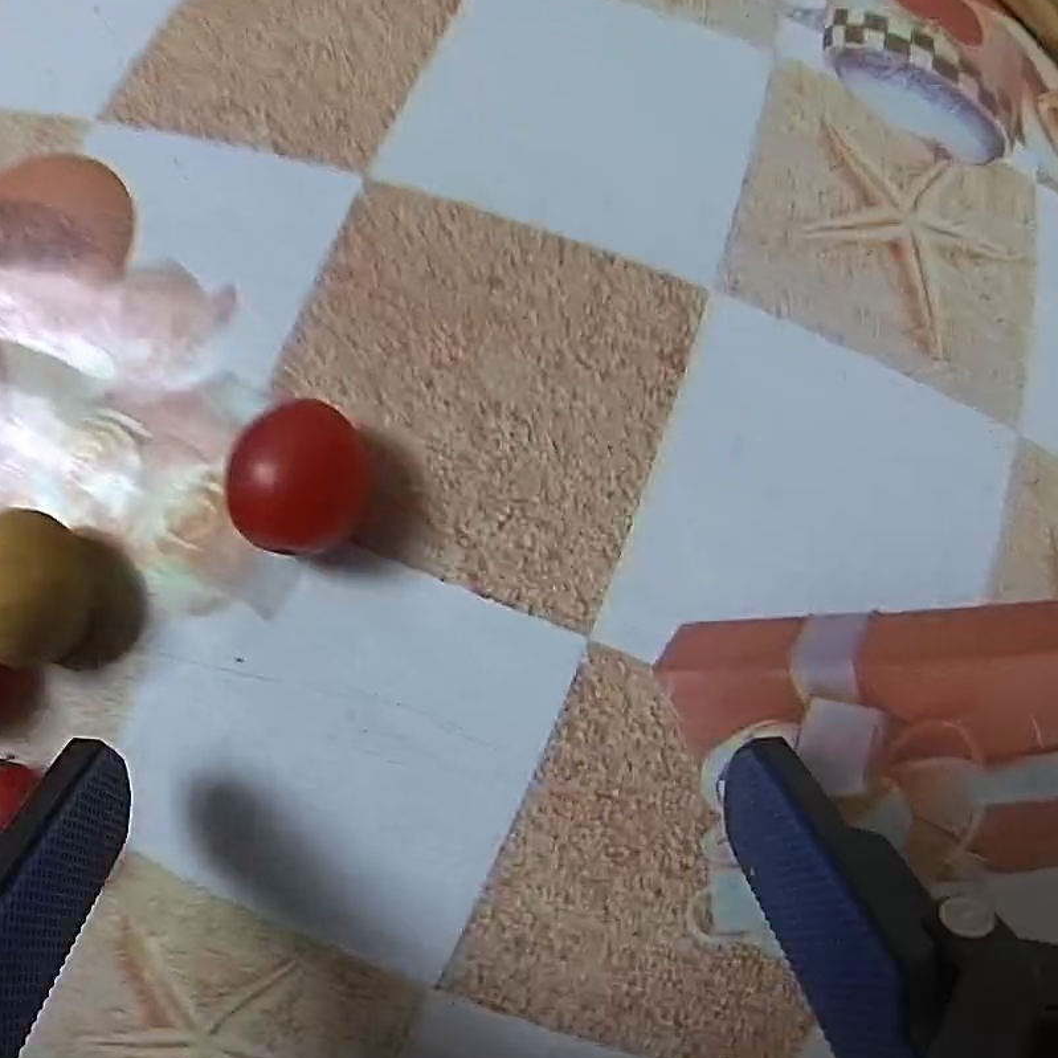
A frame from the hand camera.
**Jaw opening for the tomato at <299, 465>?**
21 mm wide.

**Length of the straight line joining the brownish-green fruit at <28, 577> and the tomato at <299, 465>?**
The distance is about 48 mm.

